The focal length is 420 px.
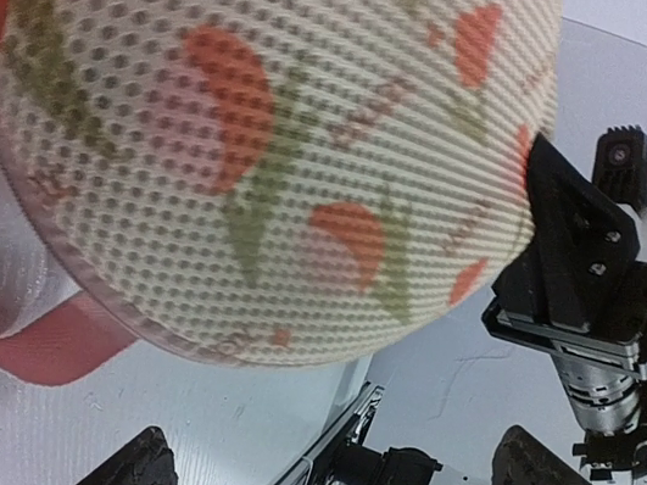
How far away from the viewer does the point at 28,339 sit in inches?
3.69

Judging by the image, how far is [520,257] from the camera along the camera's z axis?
0.535ft

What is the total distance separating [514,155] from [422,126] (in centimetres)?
5.2

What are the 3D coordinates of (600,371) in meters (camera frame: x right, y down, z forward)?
(0.137, 0.065, 0.169)

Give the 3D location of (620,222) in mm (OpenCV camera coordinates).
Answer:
(135, -9, 156)

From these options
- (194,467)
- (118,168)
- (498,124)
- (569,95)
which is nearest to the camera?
(118,168)

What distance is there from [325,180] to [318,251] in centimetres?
1.6

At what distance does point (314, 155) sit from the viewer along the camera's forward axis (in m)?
0.08

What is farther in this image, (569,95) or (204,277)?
(569,95)

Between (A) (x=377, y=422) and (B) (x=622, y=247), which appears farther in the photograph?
(A) (x=377, y=422)

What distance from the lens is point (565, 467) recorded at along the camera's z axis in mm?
67

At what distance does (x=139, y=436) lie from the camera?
0.08m

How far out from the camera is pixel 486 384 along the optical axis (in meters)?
0.64

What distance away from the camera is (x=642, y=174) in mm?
186

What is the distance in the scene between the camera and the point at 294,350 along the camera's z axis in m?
0.10

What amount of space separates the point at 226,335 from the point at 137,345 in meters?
0.08

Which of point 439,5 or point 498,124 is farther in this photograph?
point 498,124

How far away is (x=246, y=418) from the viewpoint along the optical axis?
26.3cm

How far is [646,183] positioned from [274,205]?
0.729 ft

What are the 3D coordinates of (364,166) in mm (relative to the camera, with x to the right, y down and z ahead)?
(9, -16, 87)

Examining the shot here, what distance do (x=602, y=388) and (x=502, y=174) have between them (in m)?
0.15

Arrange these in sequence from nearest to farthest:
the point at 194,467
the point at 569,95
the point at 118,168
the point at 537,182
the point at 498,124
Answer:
1. the point at 118,168
2. the point at 498,124
3. the point at 537,182
4. the point at 194,467
5. the point at 569,95

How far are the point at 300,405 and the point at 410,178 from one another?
12.71 inches
